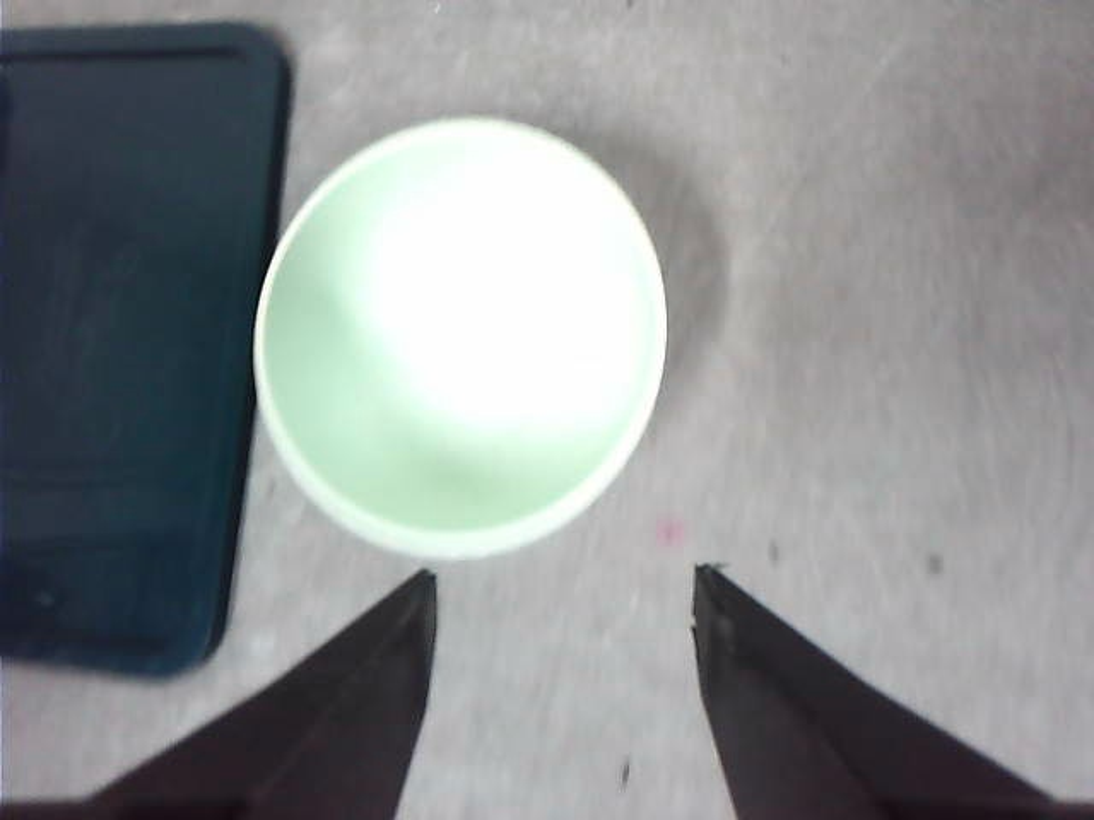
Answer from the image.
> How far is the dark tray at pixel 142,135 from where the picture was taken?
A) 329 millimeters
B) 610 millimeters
A
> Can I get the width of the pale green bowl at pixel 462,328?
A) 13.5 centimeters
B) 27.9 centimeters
A
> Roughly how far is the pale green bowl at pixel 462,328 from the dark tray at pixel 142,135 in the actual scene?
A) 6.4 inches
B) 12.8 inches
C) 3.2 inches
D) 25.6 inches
A
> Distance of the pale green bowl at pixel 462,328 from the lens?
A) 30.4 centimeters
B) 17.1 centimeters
A
